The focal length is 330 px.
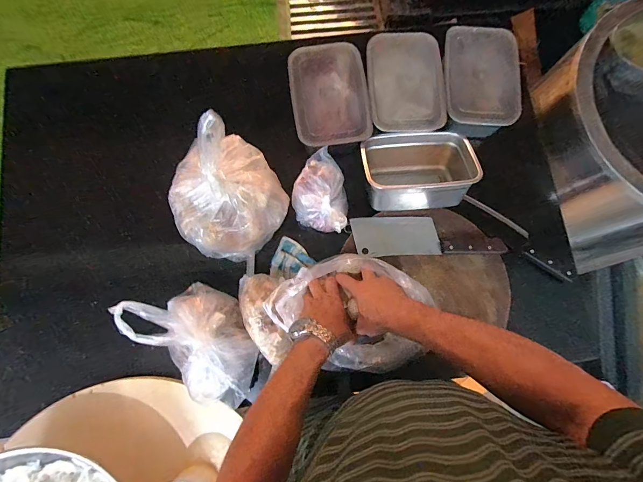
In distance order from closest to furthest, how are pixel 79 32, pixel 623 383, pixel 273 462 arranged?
pixel 273 462 < pixel 623 383 < pixel 79 32

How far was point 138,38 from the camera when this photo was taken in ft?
4.99

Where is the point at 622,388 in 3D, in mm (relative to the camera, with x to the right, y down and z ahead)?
(1100, 538, 1216)

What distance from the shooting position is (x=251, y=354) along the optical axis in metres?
0.60

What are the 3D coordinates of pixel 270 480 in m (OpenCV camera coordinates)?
(-0.054, 0.256, 0.356)

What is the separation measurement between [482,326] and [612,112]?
0.61 metres

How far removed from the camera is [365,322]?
1.795ft

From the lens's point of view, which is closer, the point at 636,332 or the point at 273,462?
the point at 273,462

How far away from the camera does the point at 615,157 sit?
636 millimetres

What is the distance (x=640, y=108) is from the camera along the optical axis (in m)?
0.66

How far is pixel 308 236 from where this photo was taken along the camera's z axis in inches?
35.41

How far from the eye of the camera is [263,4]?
5.132 ft

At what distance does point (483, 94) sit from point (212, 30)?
1.39m

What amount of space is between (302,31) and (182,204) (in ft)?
4.33

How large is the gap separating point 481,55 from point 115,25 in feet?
5.43

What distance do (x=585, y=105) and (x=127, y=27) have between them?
1806 millimetres

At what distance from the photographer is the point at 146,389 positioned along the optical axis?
1.972ft

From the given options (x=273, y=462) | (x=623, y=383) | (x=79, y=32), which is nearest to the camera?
(x=273, y=462)

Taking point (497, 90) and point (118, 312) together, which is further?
point (497, 90)

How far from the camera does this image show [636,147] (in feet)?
2.22

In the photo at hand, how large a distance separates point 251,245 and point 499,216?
520 mm

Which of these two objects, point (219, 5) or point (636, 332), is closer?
point (636, 332)

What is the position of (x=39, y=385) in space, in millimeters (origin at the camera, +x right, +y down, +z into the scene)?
(-572, 294, 676)
